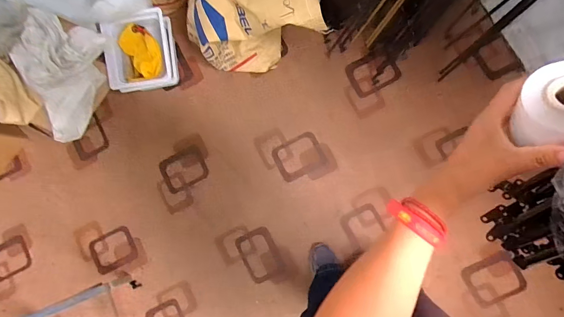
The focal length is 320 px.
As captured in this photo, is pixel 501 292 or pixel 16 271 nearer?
pixel 501 292

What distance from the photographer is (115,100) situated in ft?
4.015

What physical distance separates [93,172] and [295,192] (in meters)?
0.802

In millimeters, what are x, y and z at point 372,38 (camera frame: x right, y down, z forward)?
(338, -447, 1196)

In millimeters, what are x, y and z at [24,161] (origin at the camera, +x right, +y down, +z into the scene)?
(-1034, 10, 1291)

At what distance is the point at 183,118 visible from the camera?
1.263 metres

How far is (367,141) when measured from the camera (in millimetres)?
1182

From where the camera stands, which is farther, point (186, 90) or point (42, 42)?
point (186, 90)

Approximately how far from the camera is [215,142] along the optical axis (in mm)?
1256

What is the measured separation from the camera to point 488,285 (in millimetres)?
1081

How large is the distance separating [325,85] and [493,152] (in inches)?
39.43

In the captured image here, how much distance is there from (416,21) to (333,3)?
0.295 m

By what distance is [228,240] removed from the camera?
121.9cm

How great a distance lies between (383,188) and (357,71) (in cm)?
44.9

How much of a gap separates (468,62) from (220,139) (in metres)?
0.982

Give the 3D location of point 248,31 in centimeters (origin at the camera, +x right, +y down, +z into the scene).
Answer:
(-10.9, -41.3, 104.4)

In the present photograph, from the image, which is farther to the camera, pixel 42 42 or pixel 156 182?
pixel 156 182

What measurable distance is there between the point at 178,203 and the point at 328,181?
23.01 inches

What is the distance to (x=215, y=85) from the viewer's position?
1.290 metres

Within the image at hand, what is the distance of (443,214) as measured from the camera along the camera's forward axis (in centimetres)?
30.8

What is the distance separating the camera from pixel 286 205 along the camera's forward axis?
120.9 cm
